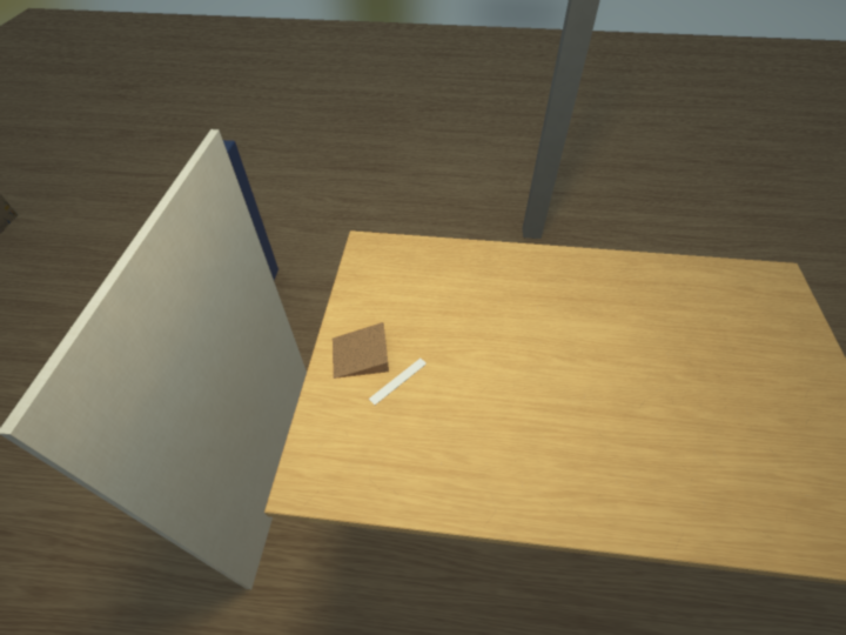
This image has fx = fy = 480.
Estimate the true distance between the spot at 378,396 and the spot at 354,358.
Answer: approximately 4.4 inches
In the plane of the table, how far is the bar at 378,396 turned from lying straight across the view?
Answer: approximately 43 deg
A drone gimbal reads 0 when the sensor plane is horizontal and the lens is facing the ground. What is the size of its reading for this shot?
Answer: approximately 38 deg
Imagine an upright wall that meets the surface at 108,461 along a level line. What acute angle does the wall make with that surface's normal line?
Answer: approximately 90 deg
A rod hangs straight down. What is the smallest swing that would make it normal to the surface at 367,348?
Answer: approximately 18 deg
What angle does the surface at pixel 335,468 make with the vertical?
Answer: approximately 90 deg
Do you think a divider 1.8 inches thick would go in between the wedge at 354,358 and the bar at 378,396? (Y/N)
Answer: N
